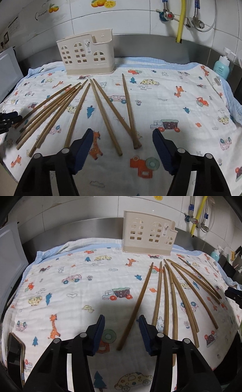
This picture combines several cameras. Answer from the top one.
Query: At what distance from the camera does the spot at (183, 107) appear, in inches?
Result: 8.2 in
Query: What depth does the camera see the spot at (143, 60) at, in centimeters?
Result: 40.5 cm
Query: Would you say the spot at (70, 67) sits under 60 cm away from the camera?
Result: Yep
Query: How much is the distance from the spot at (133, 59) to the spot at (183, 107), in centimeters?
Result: 28.2 cm
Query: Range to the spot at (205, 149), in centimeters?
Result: 12.6 cm
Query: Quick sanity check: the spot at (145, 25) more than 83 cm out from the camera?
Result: Nope
